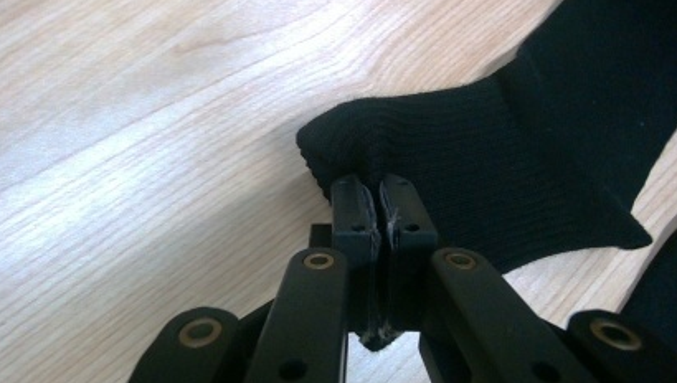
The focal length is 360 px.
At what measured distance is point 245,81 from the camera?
0.13m

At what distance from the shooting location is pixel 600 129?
0.16 meters

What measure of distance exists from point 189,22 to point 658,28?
0.698 ft

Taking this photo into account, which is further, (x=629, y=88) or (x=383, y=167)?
(x=629, y=88)

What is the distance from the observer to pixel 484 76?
15.1 centimetres

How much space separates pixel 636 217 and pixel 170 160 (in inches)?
7.58

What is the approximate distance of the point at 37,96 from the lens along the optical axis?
0.12 meters

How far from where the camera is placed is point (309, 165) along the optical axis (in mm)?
128

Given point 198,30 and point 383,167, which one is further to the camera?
point 198,30

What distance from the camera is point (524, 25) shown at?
159 mm

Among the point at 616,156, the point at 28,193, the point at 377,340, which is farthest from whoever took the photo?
the point at 616,156

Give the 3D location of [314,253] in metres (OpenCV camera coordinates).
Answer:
(-0.005, 0.013, 0.076)

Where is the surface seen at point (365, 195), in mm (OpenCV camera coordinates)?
(7, 1, 94)

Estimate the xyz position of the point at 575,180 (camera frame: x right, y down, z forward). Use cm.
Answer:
(9.8, -0.4, 14.8)

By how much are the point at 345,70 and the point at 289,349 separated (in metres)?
0.11

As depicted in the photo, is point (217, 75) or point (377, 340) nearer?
point (377, 340)

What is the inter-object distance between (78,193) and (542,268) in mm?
171

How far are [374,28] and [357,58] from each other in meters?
0.01

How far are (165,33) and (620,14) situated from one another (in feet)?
0.66

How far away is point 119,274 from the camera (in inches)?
4.47

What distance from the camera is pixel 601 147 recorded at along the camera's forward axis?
0.16 meters

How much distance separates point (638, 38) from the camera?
170 millimetres

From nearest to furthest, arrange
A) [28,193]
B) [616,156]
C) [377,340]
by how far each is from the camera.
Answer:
[377,340] → [28,193] → [616,156]
